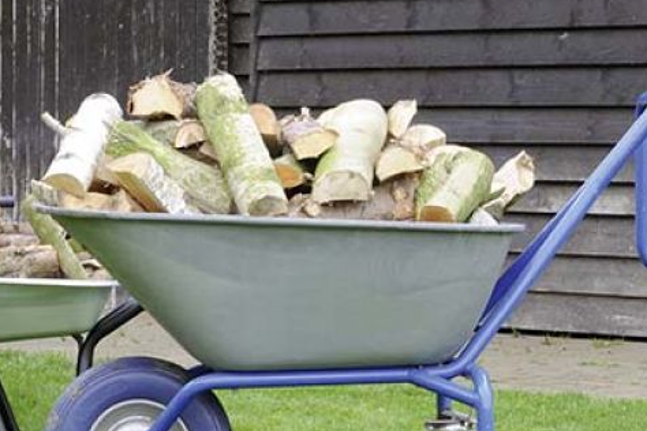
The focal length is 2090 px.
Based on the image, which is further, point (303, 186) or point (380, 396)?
point (380, 396)

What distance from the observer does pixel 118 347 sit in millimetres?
8696

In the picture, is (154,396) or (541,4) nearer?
(154,396)

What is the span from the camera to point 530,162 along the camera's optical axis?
16.2 ft

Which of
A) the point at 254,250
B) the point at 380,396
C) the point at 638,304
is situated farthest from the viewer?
the point at 638,304

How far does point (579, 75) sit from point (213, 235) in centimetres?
489

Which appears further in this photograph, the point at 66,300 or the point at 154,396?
the point at 66,300

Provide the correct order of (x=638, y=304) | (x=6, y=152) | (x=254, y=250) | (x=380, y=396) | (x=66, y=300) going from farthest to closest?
(x=6, y=152)
(x=638, y=304)
(x=380, y=396)
(x=66, y=300)
(x=254, y=250)

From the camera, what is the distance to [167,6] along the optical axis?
10.1 m

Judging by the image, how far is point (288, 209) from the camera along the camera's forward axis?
4509 mm

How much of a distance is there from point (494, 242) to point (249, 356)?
559mm

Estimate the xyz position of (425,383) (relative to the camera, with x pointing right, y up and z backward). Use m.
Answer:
(0.21, -0.35, -4.40)

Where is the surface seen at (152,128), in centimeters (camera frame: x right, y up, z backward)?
(-40, 20, -491)

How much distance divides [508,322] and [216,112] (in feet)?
14.9

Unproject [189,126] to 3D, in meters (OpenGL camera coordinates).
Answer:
(-0.31, 0.21, -4.82)

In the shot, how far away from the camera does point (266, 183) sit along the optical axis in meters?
4.46

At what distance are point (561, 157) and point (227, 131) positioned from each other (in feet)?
14.6

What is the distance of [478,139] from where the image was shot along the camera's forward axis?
9123mm

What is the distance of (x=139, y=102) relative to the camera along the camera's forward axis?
4.92 meters

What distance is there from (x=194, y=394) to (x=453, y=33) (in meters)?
5.09

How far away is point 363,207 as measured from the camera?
181 inches

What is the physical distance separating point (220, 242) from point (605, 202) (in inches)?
192

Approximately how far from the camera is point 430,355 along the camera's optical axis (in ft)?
14.5
